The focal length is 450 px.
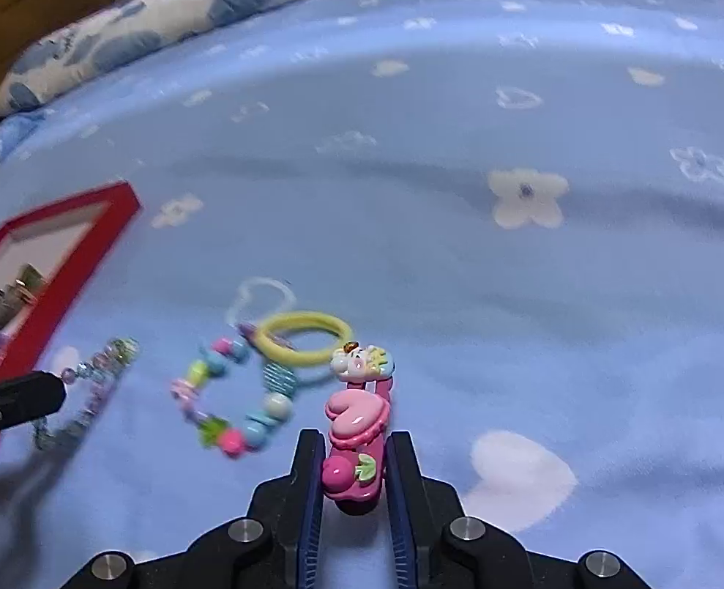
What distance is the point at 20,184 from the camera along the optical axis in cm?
55.7

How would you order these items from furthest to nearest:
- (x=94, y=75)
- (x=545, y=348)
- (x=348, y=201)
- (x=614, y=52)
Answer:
(x=94, y=75), (x=614, y=52), (x=348, y=201), (x=545, y=348)

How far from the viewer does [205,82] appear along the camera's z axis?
0.545m

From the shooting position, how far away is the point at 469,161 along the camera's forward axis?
0.873 ft

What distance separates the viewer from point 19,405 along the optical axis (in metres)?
0.148

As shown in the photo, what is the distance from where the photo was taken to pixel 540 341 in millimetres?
165

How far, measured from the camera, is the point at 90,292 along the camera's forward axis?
0.276 meters

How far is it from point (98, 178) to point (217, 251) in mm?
282

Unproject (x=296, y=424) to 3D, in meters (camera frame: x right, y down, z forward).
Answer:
(-0.025, 0.049, 0.165)

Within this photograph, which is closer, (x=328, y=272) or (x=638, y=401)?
(x=638, y=401)

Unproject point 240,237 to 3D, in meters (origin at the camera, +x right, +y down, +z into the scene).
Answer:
(-0.074, -0.035, 0.268)

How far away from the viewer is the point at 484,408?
152mm

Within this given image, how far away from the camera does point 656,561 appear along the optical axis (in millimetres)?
96

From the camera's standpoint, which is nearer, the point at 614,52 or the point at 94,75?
the point at 614,52

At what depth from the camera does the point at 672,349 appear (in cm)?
14.4

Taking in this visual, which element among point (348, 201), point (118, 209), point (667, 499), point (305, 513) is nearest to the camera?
point (305, 513)

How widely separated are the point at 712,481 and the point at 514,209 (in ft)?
0.527

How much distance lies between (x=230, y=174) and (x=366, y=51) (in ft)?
0.804

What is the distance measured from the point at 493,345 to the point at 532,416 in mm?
35

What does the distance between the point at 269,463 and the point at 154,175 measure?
12.77 inches

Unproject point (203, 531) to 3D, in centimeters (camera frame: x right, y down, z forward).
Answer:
(-5.8, 8.5, 14.0)

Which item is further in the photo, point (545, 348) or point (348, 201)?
point (348, 201)

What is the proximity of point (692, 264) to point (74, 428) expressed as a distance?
0.314 m
